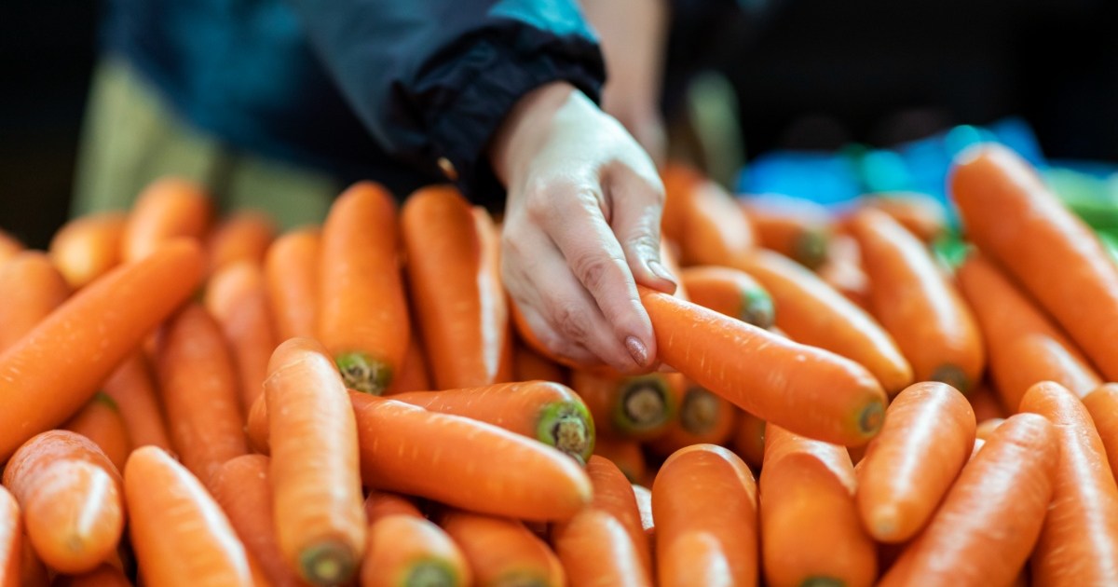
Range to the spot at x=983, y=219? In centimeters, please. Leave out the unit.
102.4
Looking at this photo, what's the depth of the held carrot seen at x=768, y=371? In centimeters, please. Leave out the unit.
74.2
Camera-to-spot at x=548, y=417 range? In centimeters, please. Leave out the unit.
75.6
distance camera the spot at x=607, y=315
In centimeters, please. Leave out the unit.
78.4
